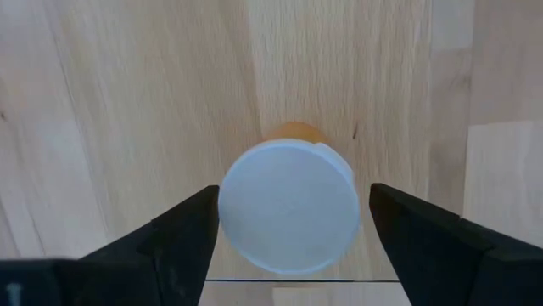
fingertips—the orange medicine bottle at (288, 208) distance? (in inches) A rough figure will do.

The gap is 1 inch.

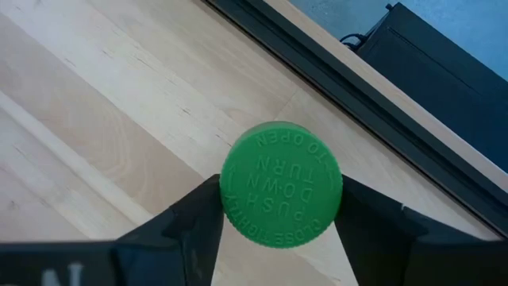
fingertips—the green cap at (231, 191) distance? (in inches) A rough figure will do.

The gap is 1 inch.

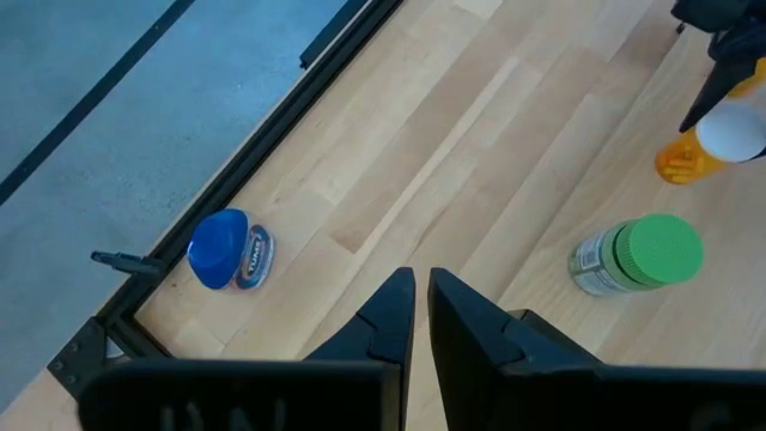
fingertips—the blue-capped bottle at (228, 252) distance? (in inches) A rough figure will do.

The gap is 10 inches.

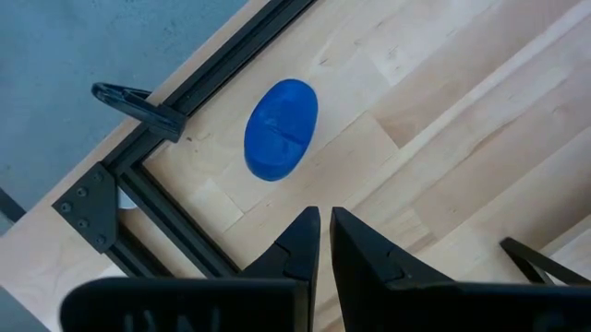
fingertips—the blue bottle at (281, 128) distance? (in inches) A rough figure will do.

The gap is 3 inches.

